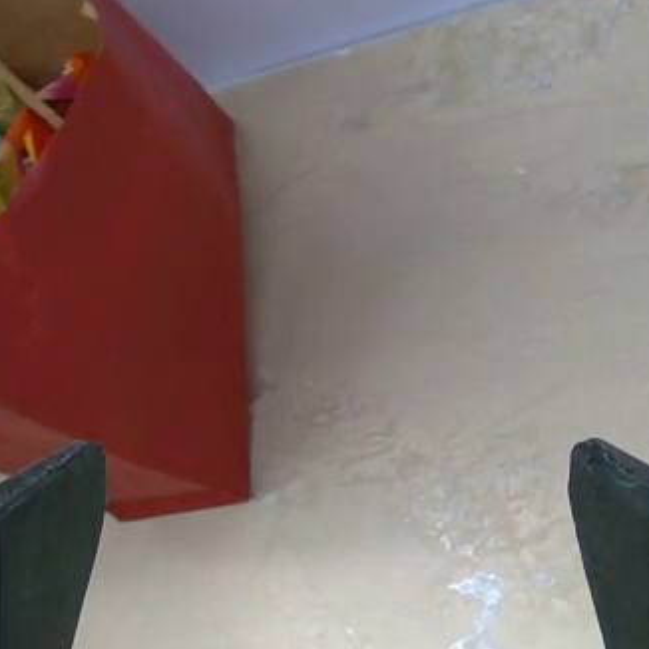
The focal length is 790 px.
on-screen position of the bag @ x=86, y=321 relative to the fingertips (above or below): above
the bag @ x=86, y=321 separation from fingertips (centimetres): 27
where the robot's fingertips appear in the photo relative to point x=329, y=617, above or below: above
